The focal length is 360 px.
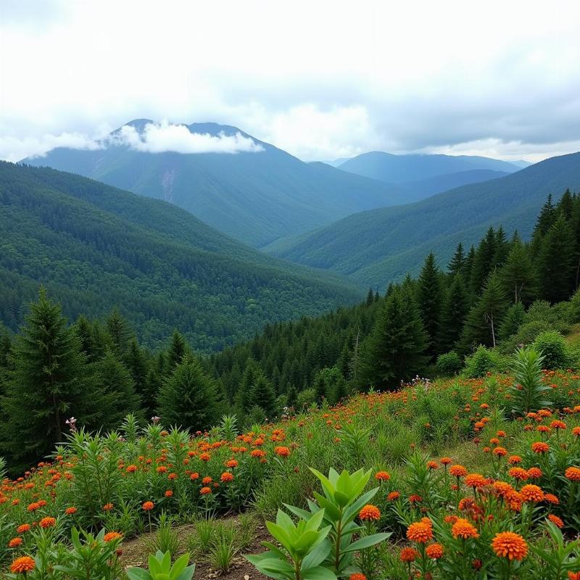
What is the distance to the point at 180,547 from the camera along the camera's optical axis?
10.5 ft

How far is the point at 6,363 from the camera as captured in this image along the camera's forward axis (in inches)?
1043

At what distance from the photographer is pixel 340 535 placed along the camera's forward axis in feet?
6.77

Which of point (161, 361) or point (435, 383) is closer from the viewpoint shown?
point (435, 383)

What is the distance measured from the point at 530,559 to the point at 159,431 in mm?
4895

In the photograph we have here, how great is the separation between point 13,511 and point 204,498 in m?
2.19

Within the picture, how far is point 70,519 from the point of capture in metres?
3.78

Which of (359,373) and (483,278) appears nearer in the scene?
(359,373)

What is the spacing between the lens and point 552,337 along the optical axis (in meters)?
10.6

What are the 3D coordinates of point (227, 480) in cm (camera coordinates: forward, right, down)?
(391, -68, 207)

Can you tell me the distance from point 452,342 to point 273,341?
167 ft

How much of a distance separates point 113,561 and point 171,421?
1492 centimetres

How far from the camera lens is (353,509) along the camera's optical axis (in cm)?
214

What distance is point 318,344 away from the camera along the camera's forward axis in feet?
207

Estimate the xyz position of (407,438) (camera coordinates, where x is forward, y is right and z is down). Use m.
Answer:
(5.14, 1.68, 2.13)

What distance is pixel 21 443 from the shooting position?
1588 cm

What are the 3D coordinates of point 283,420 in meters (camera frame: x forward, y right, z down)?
(8.12, -0.16, 2.95)

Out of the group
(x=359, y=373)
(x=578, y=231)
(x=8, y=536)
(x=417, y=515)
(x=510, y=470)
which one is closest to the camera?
(x=510, y=470)

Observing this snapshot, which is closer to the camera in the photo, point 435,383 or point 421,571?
point 421,571

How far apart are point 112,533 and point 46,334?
16.4 m

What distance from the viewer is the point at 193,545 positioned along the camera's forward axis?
316cm

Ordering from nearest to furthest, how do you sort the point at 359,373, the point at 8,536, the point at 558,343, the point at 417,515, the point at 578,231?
1. the point at 417,515
2. the point at 8,536
3. the point at 558,343
4. the point at 359,373
5. the point at 578,231

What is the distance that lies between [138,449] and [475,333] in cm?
2842
